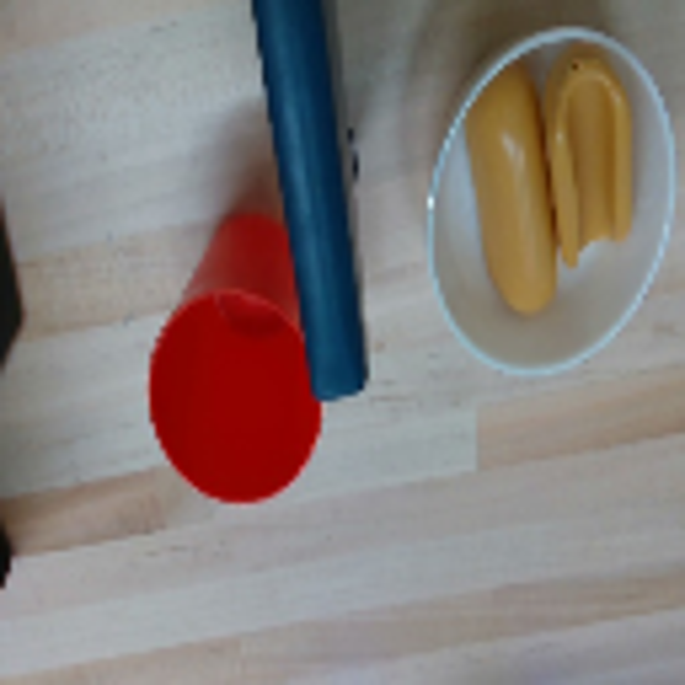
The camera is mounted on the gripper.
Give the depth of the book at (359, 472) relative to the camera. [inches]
Not in this picture
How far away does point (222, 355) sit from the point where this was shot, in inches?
12.9
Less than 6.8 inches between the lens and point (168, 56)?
Nope
